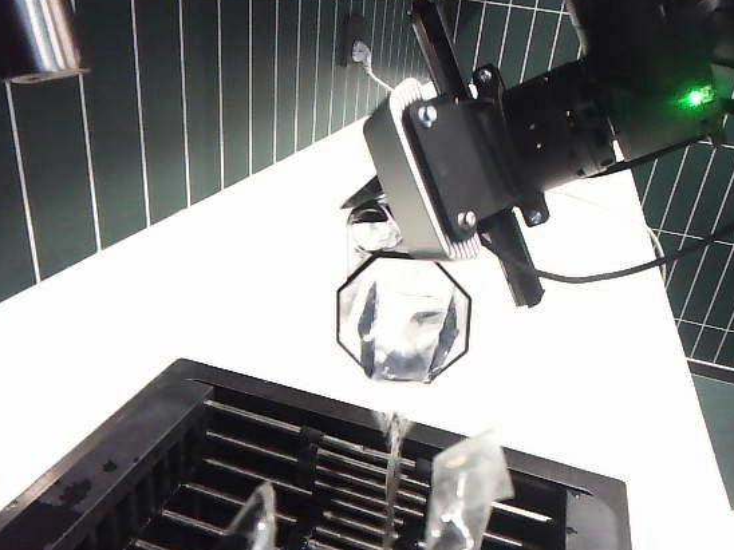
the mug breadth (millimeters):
74
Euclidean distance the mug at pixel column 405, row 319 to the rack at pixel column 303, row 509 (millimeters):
243
